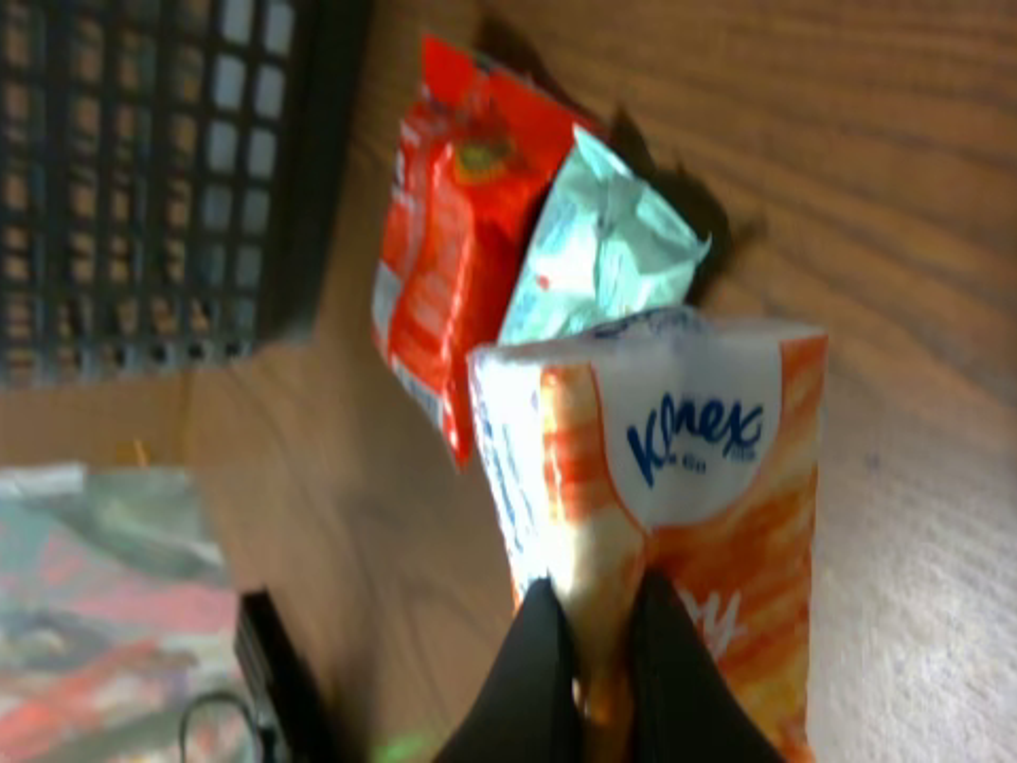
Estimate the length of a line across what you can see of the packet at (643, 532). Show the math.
Actual size ≈ 4.6 cm
Endpoints: (503, 531), (812, 534)
Size in pixels = √((812 − 503)² + (534 − 531)²) = 309 px
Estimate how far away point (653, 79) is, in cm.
23.8
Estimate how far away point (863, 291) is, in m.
0.18
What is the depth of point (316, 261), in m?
0.47
